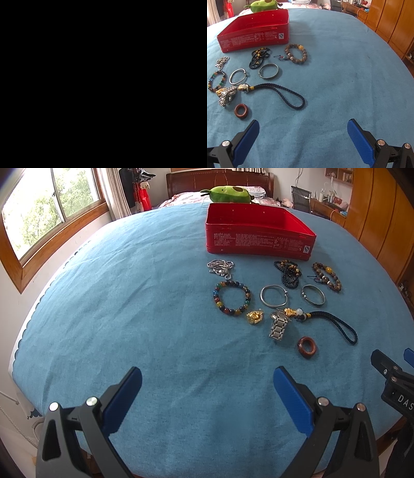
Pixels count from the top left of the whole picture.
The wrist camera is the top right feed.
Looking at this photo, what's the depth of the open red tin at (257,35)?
It's 27.6cm away.
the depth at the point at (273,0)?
Somewhere near 53.9cm.
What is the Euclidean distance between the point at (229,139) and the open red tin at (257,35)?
roughly 28.3cm
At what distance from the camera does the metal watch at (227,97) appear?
The metal watch at (227,97) sits about 17.2cm away.
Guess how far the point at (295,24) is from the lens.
Maybe 44.1cm.
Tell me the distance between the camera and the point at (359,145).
7.9cm or so.
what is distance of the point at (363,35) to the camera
Somewhere near 47.0cm.
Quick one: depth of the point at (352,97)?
That's 22.6cm.
